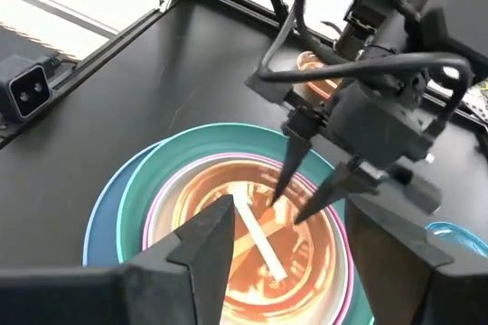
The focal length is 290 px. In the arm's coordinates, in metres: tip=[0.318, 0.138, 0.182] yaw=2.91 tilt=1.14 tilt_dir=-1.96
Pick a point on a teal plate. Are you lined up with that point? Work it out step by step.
Teal plate: pixel (208, 140)
Spot straight below the gripper: below the image
Offset right in the image ~ -0.027 m
Offset up in the image ~ 0.174 m
Image right, in the arm's axes = (cos(yaw), sin(yaw)) = (cos(2.91), sin(2.91)) = (-0.973, 0.230)
Image up, in the arm's axes = (-sin(yaw), cos(yaw)) = (-0.230, -0.973)
Move = offset right * image right + offset up * image up = -0.027 * (-0.973, 0.230) + 0.174 * (-0.230, -0.973) = (-0.014, -0.176) m
Target = tip + move = (0.318, 0.138) + (-0.014, -0.176) = (0.304, -0.038) m
Length of the move = sqrt((-0.014)**2 + (-0.176)**2) = 0.177 m
Lined up (within 0.02 m)? 0.177 >= 0.02, so no
